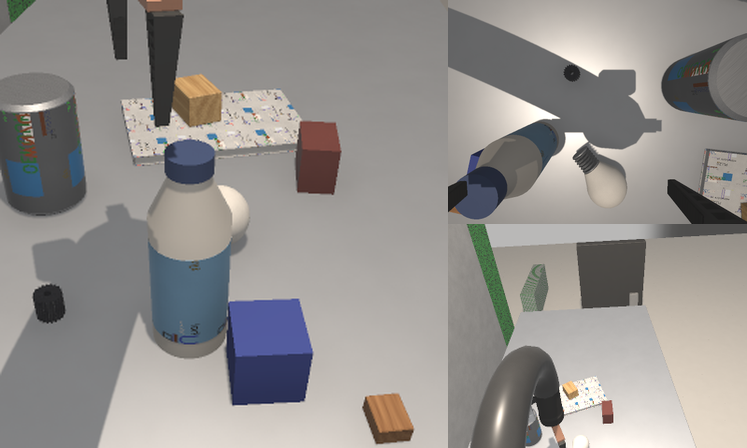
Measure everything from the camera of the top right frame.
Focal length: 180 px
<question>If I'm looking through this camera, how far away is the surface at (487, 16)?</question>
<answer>246 mm</answer>
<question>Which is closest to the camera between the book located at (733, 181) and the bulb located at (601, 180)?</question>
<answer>the bulb</answer>
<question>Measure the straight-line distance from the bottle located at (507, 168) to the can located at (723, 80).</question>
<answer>183 mm</answer>
